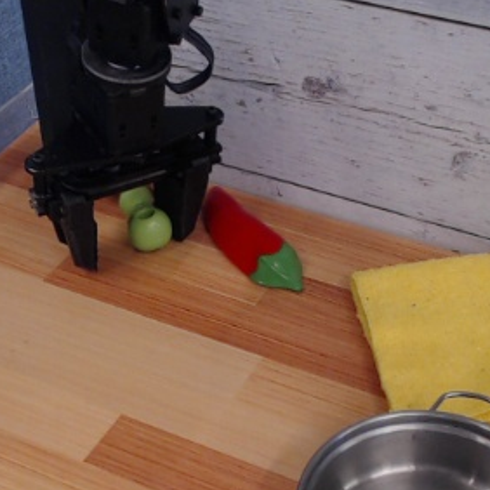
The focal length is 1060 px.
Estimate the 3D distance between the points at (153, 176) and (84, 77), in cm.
6.2
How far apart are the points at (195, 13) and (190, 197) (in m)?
0.096
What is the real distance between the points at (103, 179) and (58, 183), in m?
0.025
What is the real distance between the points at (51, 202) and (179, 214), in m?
0.075
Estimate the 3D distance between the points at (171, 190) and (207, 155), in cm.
3.3
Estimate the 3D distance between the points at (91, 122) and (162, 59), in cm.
5.1
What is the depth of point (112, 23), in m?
0.449
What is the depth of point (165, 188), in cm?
55.3
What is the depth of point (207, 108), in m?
0.526
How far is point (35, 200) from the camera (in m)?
0.497
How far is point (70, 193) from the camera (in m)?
0.496
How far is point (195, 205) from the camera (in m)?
0.545
